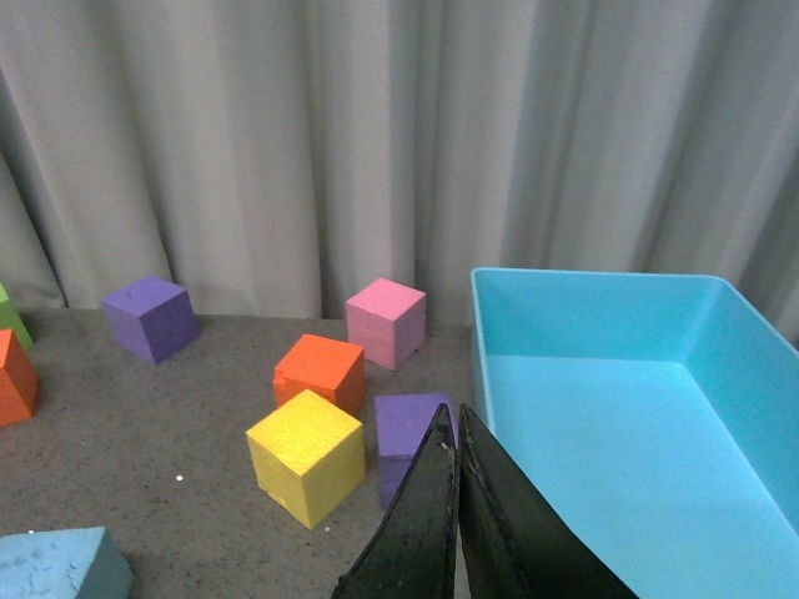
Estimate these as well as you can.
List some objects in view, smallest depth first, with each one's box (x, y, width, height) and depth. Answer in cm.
1. light blue cube: [0, 527, 132, 72], 27.1 cm
2. yellow cube: [246, 391, 120, 138], 33.3 cm
3. purple cube: [375, 393, 82, 116], 36.3 cm
4. orange cube: [273, 334, 93, 82], 41.1 cm
5. orange cube: [0, 328, 39, 99], 43.8 cm
6. blue plastic bin: [472, 268, 327, 331], 45.4 cm
7. pink cube: [346, 278, 80, 91], 48.5 cm
8. purple cube: [102, 276, 98, 87], 50.1 cm
9. gray curtain: [0, 0, 799, 341], 50.8 cm
10. green cube: [0, 283, 32, 65], 51.0 cm

